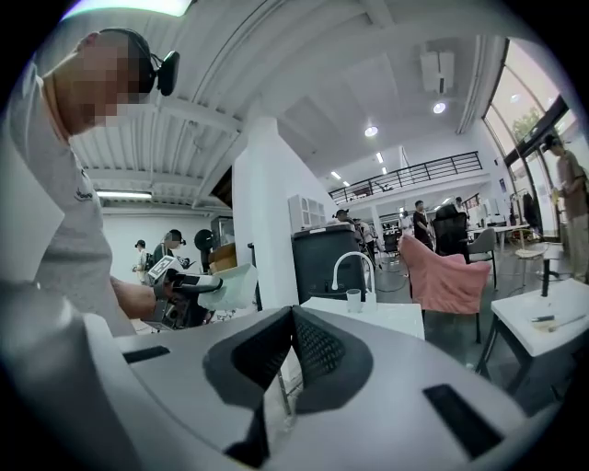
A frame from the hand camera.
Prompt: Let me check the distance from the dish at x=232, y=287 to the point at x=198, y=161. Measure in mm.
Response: Approximately 2676 millimeters.

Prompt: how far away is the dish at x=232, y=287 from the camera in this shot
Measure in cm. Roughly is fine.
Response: It's 22 centimeters away.

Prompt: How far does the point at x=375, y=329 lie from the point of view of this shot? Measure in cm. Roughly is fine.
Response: 7 centimeters.

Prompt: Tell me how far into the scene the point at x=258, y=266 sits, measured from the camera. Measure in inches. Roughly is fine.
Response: Its depth is about 42 inches.

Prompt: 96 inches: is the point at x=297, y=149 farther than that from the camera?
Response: yes

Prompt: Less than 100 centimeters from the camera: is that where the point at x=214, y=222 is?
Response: no

